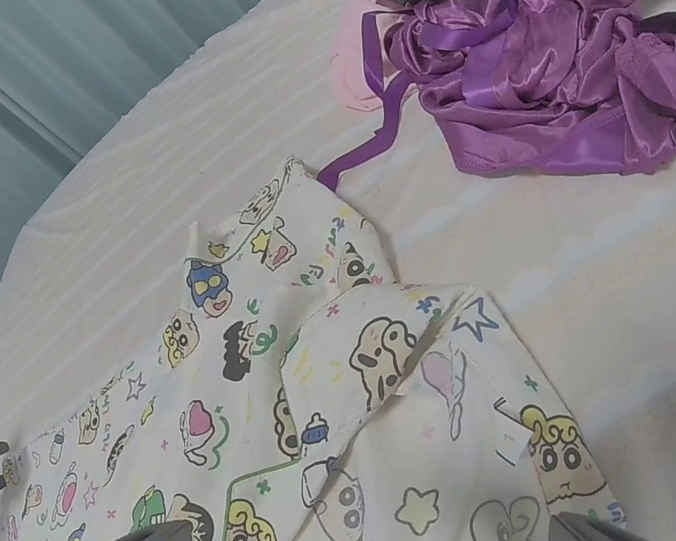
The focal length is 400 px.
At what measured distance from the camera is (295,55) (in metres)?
0.574

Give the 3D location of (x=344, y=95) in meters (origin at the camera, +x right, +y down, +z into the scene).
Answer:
(0.005, -0.177, 0.392)

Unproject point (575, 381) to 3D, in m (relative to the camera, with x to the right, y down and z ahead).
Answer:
(0.110, 0.049, 0.161)

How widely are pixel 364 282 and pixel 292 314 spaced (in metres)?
0.050

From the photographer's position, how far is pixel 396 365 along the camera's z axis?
0.188 meters

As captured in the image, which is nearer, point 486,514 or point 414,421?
point 486,514

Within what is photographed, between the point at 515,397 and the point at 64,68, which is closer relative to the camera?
the point at 515,397

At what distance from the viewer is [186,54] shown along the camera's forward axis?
4.191 feet

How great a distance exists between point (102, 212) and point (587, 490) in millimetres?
792

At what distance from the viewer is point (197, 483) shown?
22.3 centimetres

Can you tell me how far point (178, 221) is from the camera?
0.460 metres

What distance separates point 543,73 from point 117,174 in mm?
783

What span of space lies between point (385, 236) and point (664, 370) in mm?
182

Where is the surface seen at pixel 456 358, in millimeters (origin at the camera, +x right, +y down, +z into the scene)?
(53, 39, 169)

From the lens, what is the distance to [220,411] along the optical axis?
25.3cm

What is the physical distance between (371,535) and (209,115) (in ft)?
2.085

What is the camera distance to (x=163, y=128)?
2.457 ft

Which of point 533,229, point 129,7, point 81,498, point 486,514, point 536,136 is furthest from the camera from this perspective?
point 129,7

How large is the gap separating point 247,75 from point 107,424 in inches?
22.44

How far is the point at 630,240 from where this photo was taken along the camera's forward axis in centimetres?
18.2

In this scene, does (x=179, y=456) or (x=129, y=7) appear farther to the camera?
(x=129, y=7)

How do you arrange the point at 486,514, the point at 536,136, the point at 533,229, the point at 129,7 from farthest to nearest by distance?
the point at 129,7 → the point at 536,136 → the point at 533,229 → the point at 486,514

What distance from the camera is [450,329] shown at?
182 mm
